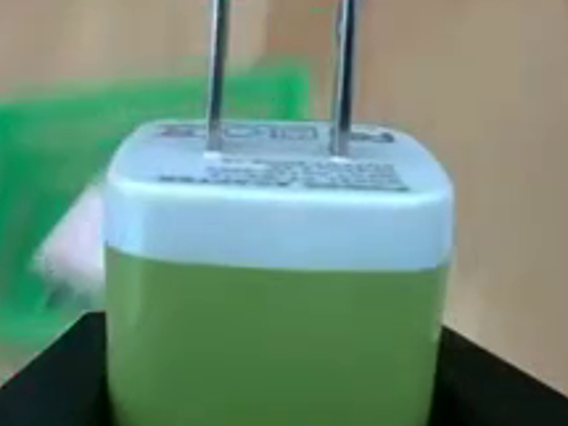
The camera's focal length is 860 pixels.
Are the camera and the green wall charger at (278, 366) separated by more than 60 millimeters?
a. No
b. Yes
b
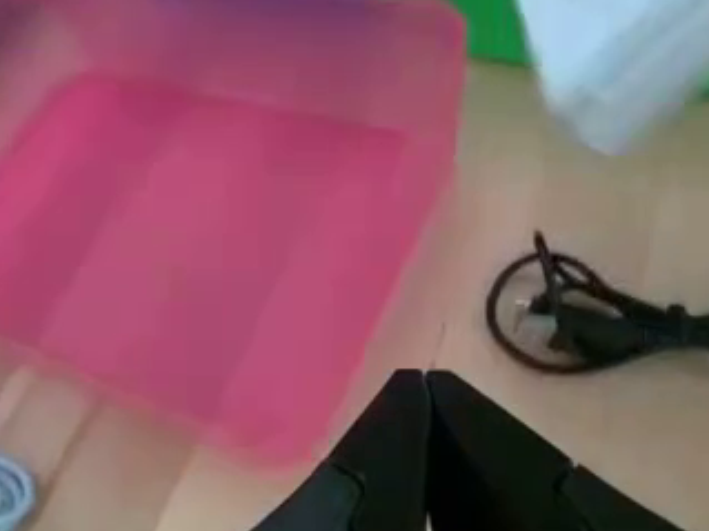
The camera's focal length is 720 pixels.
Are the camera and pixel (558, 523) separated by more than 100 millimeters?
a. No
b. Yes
a
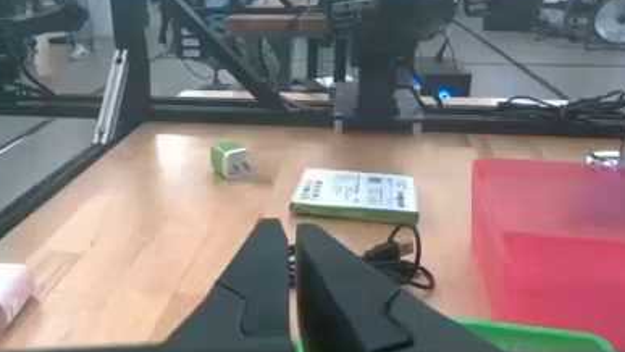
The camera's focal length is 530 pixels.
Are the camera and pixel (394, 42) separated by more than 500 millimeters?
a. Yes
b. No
a
